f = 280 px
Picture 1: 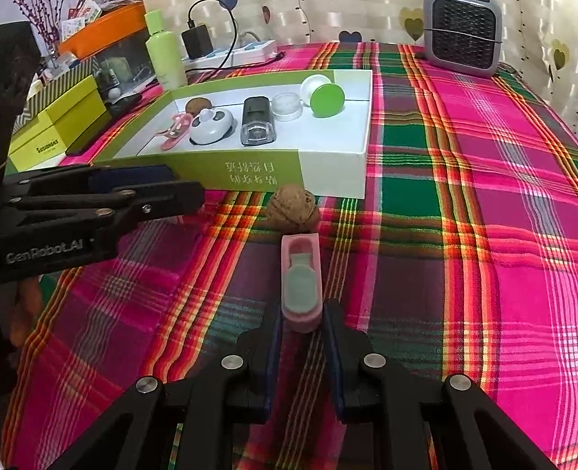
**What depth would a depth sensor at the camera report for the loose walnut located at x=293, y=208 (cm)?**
approximately 14.3 centimetres

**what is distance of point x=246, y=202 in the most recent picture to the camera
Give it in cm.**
approximately 18.5 centimetres

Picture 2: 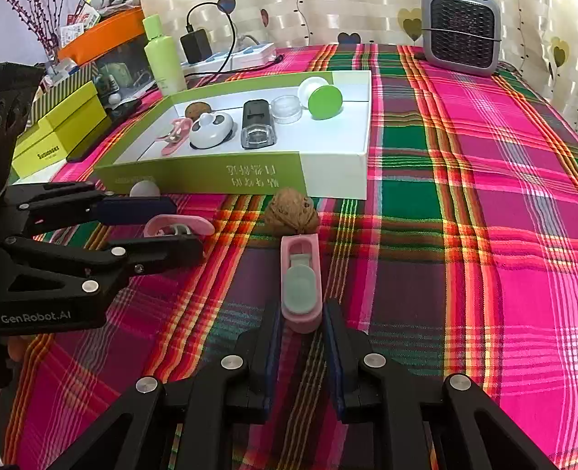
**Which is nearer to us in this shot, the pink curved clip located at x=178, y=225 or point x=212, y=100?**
the pink curved clip located at x=178, y=225

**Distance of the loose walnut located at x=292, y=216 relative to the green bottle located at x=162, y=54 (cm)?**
approximately 39.5 centimetres

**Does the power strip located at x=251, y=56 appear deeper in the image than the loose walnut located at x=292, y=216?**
yes

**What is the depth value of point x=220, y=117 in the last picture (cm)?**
approximately 24.2 centimetres

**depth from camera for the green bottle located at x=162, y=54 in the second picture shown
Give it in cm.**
approximately 34.2 centimetres

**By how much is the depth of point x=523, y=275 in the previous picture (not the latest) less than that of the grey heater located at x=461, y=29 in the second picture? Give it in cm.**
13.7 centimetres

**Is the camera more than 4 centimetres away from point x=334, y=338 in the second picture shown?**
yes

